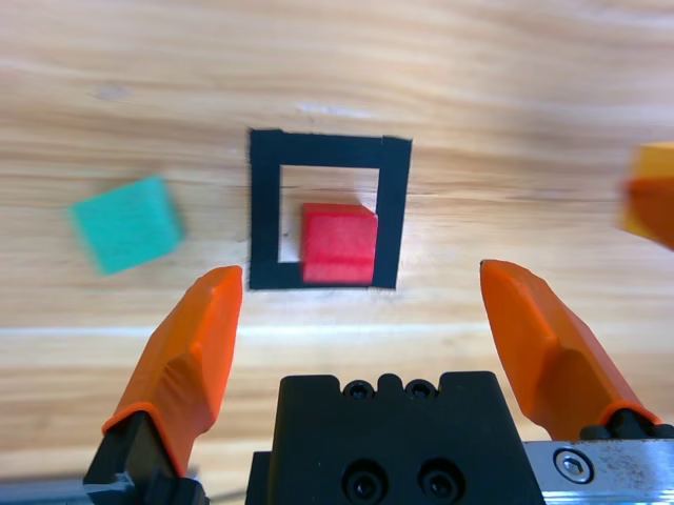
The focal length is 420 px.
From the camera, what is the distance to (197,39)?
23.1 centimetres

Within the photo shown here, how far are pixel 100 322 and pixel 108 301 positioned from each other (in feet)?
0.05

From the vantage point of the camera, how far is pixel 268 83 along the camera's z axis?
24.3 centimetres

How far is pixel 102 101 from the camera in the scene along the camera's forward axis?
232mm

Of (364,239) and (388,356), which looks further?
(388,356)

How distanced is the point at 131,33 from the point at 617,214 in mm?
343

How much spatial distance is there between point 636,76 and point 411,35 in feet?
0.53

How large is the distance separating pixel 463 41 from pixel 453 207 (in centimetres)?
10.4

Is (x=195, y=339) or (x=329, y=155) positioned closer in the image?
(x=195, y=339)

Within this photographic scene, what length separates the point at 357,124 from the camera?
0.844 feet

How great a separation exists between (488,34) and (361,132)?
9.9 centimetres

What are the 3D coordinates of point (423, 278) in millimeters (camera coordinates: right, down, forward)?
(62, 16, 293)

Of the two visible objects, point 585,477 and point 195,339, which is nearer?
point 585,477

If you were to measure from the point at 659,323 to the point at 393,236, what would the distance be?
246mm

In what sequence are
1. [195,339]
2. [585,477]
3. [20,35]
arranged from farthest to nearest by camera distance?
[20,35] > [195,339] > [585,477]

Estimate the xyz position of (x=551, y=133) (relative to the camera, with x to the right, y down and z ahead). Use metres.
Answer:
(0.146, -0.083, 0.278)

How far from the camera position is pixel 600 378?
0.263 feet

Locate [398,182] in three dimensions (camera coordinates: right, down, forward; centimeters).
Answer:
(4.1, -4.8, 27.1)

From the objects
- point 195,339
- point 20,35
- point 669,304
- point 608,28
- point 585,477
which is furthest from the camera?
point 669,304

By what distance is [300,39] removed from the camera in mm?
239

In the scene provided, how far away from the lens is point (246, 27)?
23.3cm

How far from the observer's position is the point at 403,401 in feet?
0.22

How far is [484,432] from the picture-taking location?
63mm
